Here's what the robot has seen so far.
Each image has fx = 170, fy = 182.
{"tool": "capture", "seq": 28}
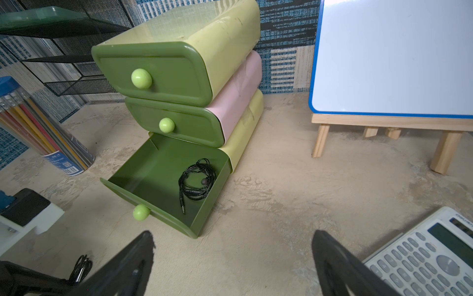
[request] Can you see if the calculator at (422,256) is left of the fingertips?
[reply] no
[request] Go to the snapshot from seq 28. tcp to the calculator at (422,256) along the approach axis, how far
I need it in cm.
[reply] 6.1 centimetres forward.
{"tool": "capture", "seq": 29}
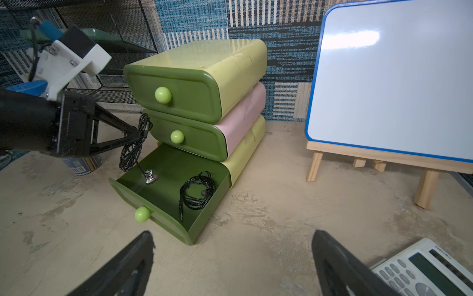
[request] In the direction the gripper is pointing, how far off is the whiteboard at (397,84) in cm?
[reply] 21.2 centimetres ahead.
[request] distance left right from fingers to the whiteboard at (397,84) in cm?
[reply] For the whiteboard at (397,84): 25.4 centimetres to the right.
